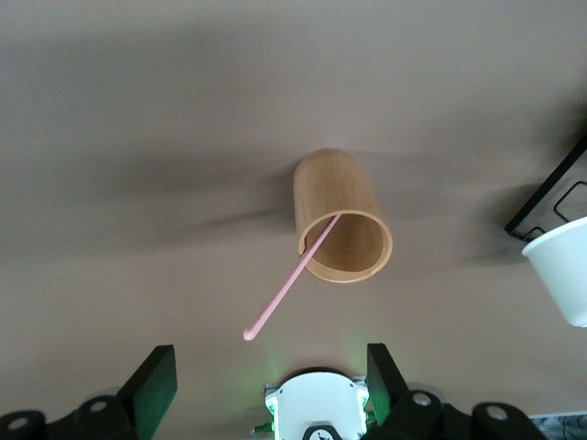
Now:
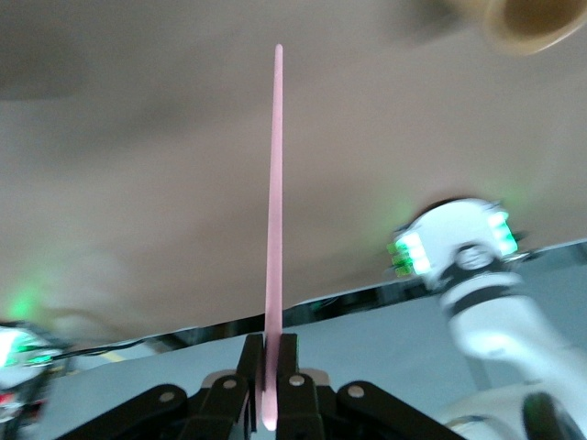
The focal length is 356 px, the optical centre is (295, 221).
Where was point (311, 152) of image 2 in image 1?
[175, 304]
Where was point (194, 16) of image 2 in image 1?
[59, 175]
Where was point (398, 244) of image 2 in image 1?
[269, 403]
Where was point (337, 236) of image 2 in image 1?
[206, 384]
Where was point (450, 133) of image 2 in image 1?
[313, 309]
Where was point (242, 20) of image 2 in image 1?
[105, 187]
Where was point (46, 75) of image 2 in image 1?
out of view
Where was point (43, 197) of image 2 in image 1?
out of view
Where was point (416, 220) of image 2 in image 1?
[286, 382]
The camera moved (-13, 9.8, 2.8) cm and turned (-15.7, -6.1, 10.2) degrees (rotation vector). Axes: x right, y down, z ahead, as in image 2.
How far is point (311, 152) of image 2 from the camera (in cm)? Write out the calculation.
In image 1: (175, 304)
Lens distortion: small
With the camera's turn undone = (175, 304) rotated by (15.7, 6.1, -10.2) degrees = (226, 220)
Shift in x = 226 - 311 = -85 px
Pixels from centre = 226 - 295 = -69 px
Depth = (focal length * move right - pixels from centre * move ahead) / shift = (356 * (-13) - (-69) * 2.8) / (-85) = (-4628 - (-193.2)) / (-85) = -4434.8 / (-85) = 52.2 cm
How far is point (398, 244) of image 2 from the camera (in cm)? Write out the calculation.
In image 1: (269, 403)
Lens distortion: small
With the camera's turn undone = (269, 403) rotated by (15.7, 6.1, -10.2) degrees = (329, 292)
Shift in x = 329 - 398 = -69 px
Pixels from centre = 329 - 295 = 34 px
Depth = (focal length * move right - pixels from centre * move ahead) / shift = (356 * (-13) - 34 * 2.8) / (-69) = (-4628 - 95.2) / (-69) = -4723.2 / (-69) = 68.5 cm
